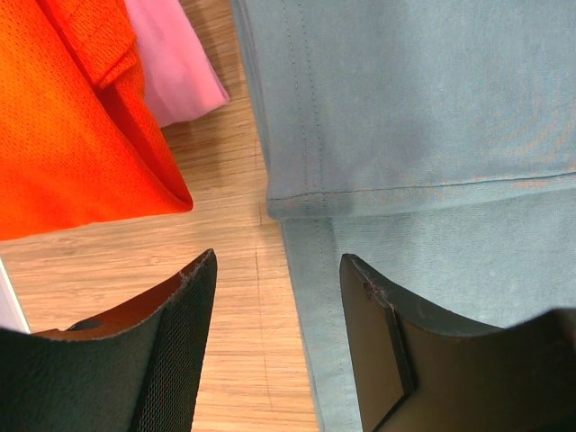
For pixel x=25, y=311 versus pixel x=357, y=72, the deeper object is pixel x=25, y=311.
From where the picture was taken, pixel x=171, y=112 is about 15.3cm away.
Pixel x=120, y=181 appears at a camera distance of 13.0cm.
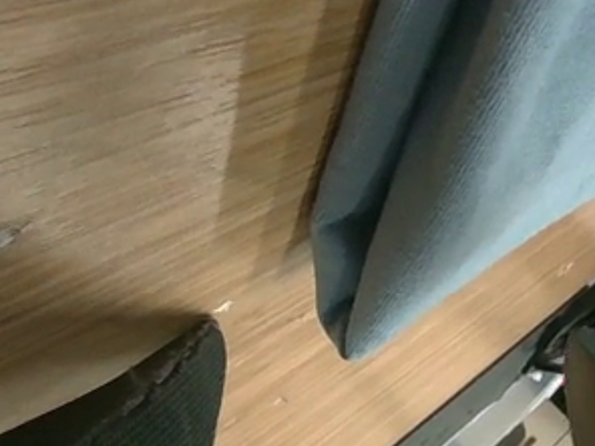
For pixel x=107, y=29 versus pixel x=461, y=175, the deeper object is pixel x=461, y=175.
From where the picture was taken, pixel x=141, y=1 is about 8.3cm away.
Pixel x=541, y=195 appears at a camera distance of 14.8cm.
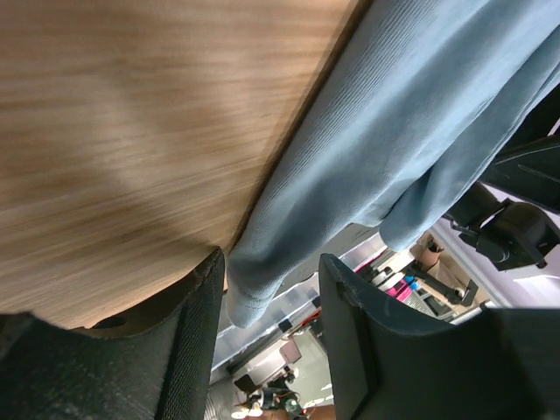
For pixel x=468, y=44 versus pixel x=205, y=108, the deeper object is pixel x=468, y=44.
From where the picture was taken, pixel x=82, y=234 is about 7.8cm away.
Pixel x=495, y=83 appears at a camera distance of 15.3cm.
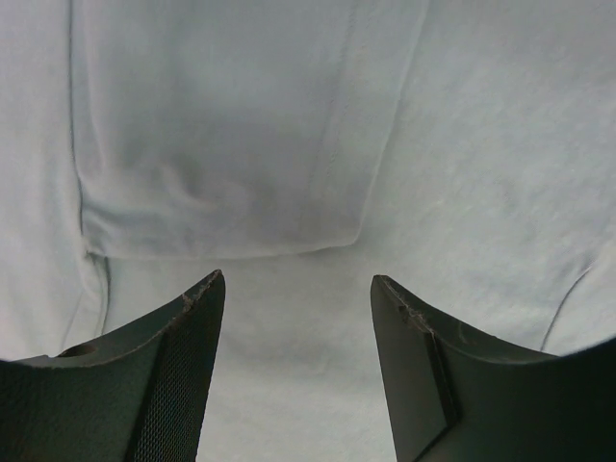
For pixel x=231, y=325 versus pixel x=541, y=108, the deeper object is pixel x=231, y=325.
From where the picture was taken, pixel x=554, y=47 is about 13.9cm away.
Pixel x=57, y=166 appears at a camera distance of 17.4cm.
